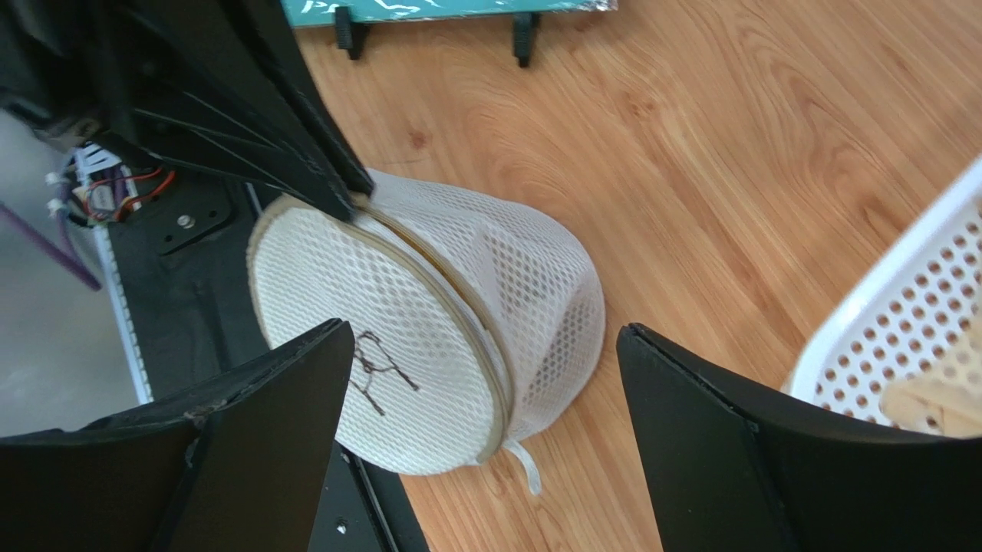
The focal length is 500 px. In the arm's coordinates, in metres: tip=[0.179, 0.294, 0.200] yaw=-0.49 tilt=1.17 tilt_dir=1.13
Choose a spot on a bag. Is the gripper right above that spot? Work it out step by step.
Bag: at (455, 274)
Spot straight below the gripper: (502, 355)
Gap right in the image ≈ -0.016 m
Gap up in the image ≈ 0.030 m
Image right, in the arm's axes = (cos(yaw), sin(yaw)) = (cos(-0.49), sin(-0.49)) = (0.882, -0.471)
Image up, in the arm's axes = (-sin(yaw), cos(yaw)) = (0.471, 0.882)
Move = gap right * image right + gap up * image up = -0.016 * (0.882, -0.471) + 0.030 * (0.471, 0.882) = (0.000, 0.034) m
Goal = tip + move = (0.179, 0.294) + (0.000, 0.034) = (0.179, 0.328) m
Length of the move = sqrt(0.000^2 + 0.034^2) = 0.034 m
Lined up (within 0.02 m)? 0.034 >= 0.02, so no
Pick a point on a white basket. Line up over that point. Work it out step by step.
White basket: at (898, 323)
Spot straight below the gripper: (502, 355)
Gap right in the image ≈ 0.233 m
Gap up in the image ≈ 0.029 m
Image right, in the arm's axes = (cos(yaw), sin(yaw)) = (cos(-0.49), sin(-0.49)) = (0.882, -0.471)
Image up, in the arm's axes = (-sin(yaw), cos(yaw)) = (0.471, 0.882)
Move = gap right * image right + gap up * image up = 0.233 * (0.882, -0.471) + 0.029 * (0.471, 0.882) = (0.219, -0.084) m
Goal = tip + move = (0.179, 0.294) + (0.219, -0.084) = (0.398, 0.210) m
Length of the move = sqrt(0.219^2 + (-0.084)^2) = 0.235 m
Already lined up (within 0.02 m)? 0.235 >= 0.02, so no
